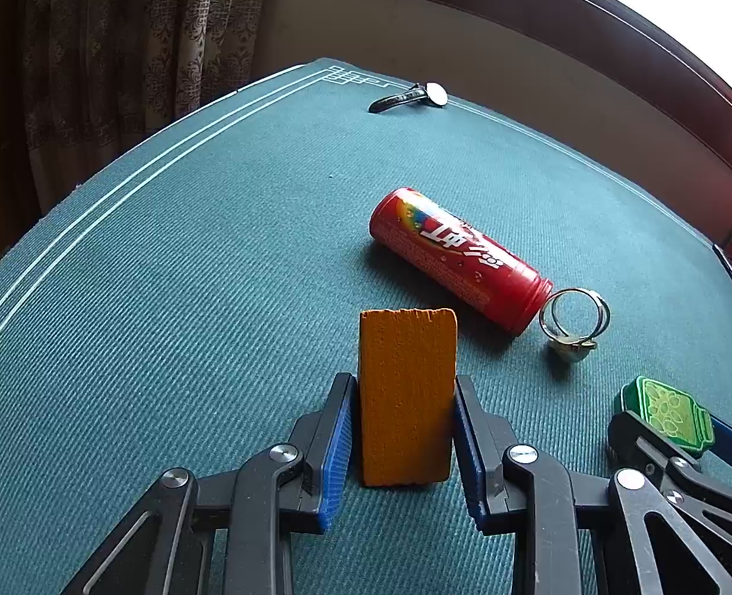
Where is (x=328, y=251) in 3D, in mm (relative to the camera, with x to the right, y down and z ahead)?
(-19, -23, 179)

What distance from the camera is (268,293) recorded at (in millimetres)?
156

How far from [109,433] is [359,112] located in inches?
12.34

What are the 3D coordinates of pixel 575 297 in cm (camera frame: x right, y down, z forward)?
(12.6, 0.0, 19.6)

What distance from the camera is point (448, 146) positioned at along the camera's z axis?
293 millimetres

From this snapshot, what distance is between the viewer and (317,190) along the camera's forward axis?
0.212m

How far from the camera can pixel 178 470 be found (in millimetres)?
71

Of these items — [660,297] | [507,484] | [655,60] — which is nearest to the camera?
[507,484]

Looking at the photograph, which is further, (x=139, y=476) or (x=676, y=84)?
(x=676, y=84)

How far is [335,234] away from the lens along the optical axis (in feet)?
0.617

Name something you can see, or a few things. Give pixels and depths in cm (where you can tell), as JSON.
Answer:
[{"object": "stiff orange block", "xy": [407, 396], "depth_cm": 10.6}, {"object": "can", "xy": [459, 259], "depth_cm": 15.8}, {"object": "ring", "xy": [573, 316]}]

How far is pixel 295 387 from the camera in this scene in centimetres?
13.0

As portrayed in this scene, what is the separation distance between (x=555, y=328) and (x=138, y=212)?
0.236 m

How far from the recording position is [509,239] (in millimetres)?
219

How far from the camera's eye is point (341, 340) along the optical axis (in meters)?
0.147

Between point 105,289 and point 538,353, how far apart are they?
207mm

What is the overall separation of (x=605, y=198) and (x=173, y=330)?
1.305 ft

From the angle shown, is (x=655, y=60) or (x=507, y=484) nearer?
(x=507, y=484)
